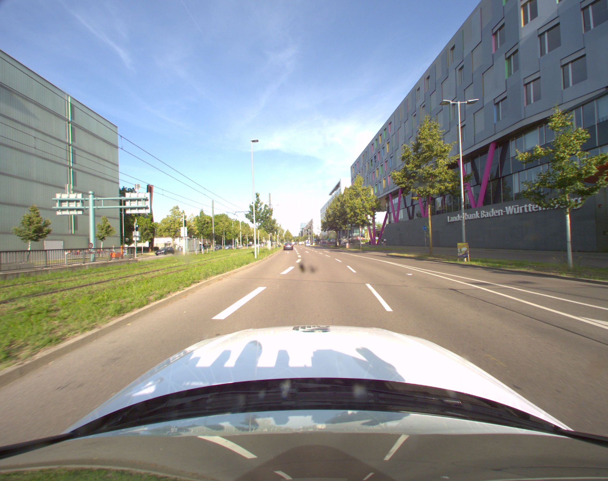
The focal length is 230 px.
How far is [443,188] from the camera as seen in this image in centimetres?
1807

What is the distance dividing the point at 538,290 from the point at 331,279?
5929 millimetres

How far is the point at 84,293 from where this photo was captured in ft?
19.8

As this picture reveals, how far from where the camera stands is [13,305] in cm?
576

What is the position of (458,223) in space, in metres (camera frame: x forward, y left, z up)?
(30.59, -20.17, 2.09)

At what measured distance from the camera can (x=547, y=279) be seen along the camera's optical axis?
810 centimetres

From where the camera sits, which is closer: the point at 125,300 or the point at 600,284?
the point at 125,300

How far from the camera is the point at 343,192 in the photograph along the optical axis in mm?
47785

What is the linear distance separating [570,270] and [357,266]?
29.0 ft

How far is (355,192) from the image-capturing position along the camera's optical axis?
3811cm

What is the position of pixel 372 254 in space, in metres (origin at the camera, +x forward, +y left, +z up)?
(24.49, -6.87, -1.63)

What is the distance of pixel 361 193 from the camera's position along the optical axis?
123 feet

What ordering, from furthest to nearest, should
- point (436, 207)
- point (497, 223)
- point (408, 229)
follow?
point (408, 229) > point (436, 207) > point (497, 223)

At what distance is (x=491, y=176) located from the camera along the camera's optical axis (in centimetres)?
2664

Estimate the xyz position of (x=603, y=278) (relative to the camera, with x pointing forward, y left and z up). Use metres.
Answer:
(7.62, -9.89, -1.30)

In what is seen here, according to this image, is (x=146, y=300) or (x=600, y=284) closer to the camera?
(x=146, y=300)

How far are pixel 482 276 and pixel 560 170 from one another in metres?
6.02

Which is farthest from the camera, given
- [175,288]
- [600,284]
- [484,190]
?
[484,190]

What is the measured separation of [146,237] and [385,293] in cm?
5460

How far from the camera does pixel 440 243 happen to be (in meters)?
34.5

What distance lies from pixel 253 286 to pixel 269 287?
591mm

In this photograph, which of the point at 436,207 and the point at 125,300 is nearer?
the point at 125,300

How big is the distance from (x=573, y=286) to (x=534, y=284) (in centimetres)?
96
